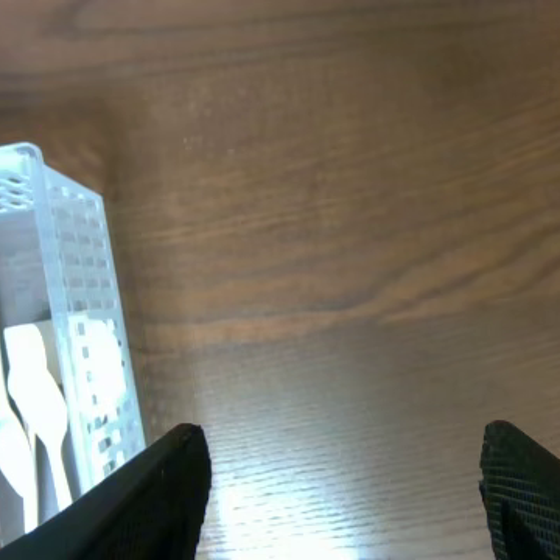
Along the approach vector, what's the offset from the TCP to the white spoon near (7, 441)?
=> 18.8 cm
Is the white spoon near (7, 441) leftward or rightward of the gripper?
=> left
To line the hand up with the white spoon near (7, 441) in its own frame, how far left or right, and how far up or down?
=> left 22.4 cm, down 17.0 cm
